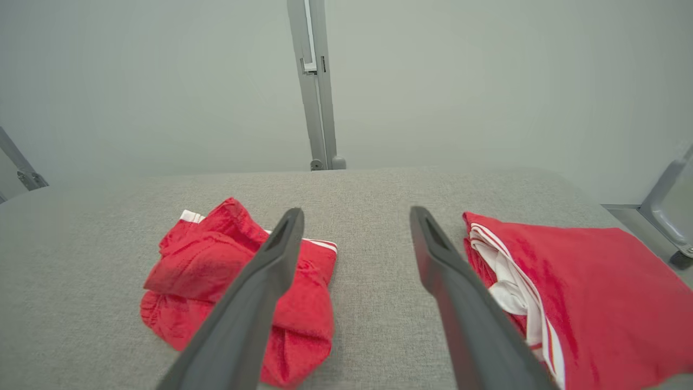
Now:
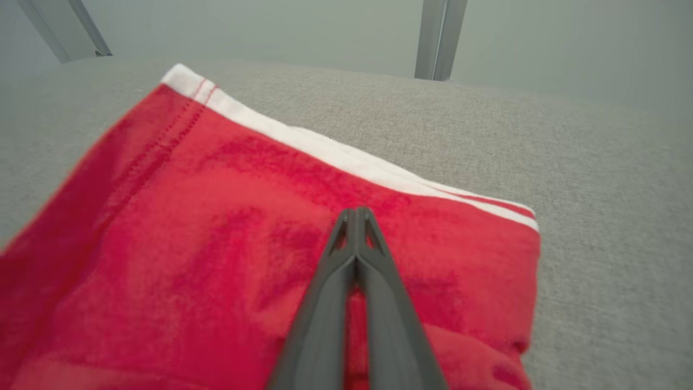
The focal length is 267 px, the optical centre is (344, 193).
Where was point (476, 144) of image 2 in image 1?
[324, 213]
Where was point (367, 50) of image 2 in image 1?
[275, 145]
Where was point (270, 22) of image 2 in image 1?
[195, 134]
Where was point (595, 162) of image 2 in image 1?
[379, 209]
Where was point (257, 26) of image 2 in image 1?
[184, 138]
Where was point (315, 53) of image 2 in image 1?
[235, 151]
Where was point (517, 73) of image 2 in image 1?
[378, 146]
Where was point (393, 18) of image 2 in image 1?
[288, 123]
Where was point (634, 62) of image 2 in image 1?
[441, 129]
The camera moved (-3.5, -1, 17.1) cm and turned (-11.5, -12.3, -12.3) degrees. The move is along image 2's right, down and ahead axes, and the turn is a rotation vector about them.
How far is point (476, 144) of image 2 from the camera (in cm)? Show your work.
Same point in image 1: (324, 213)
Lens distortion: small
Without the rotation = (324, 213) rotated by (11.5, 12.3, 12.3) degrees = (383, 161)
Disparity in x = 383 - 476 = -93 px
Pixels from centre = 383 - 344 = 39 px
Depth = (focal length * move right - pixels from centre * move ahead) / disparity = (267 * (-3.5) - 39 * 17.1) / (-93) = (-934.5 - 666.9) / (-93) = -1601.4 / (-93) = 17.2 cm
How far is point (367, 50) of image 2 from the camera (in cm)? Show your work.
Same point in image 1: (275, 145)
Lens distortion: small
Without the rotation = (275, 145) rotated by (11.5, 12.3, 12.3) degrees = (349, 81)
Disparity in y = 81 - 50 = 31 px
Pixels from centre = 81 - 193 = -112 px
Depth = (focal length * move down - pixels from centre * move ahead) / disparity = (267 * (-1) - (-112) * 17.1) / 31 = (-267 - (-1915.2)) / 31 = 1648.2 / 31 = 53.2 cm
